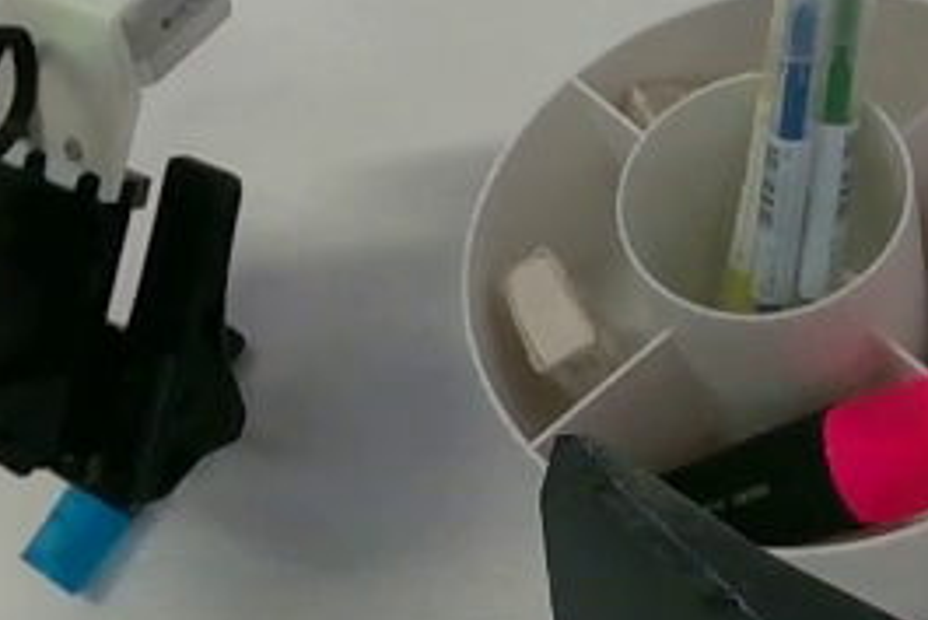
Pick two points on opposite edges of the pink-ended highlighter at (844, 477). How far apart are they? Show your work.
True size ≈ 2.6 cm
Endpoints: (823, 411), (861, 531)
Size in pixels = √((861 - 823)² + (531 - 411)²) = 126 px
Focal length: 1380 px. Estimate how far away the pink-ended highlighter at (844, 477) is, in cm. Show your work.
Depth = focal length × true size / size in pixels = 1380 × 2.6 / 126 = 28.5 cm
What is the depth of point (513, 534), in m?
0.408
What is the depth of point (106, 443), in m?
0.386
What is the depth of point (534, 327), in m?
0.341
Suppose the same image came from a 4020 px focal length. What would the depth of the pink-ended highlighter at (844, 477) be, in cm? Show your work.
Depth = focal length × true size / size in pixels = 4020 × 2.6 / 126 = 83.0 cm
